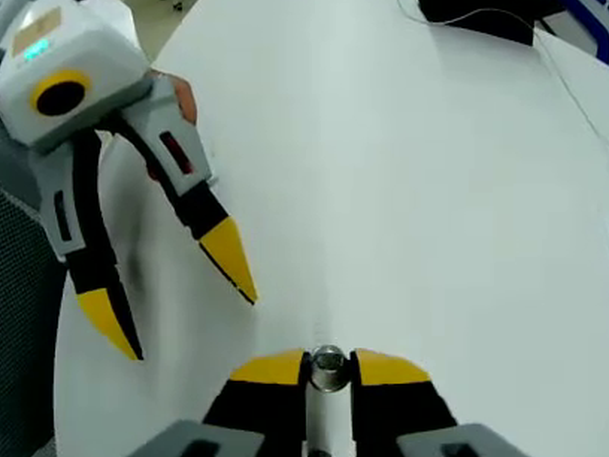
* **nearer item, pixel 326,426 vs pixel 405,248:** pixel 326,426
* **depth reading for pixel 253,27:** 34.6cm
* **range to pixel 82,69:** 8.7cm
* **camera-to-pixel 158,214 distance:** 24.2cm
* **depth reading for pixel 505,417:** 18.1cm
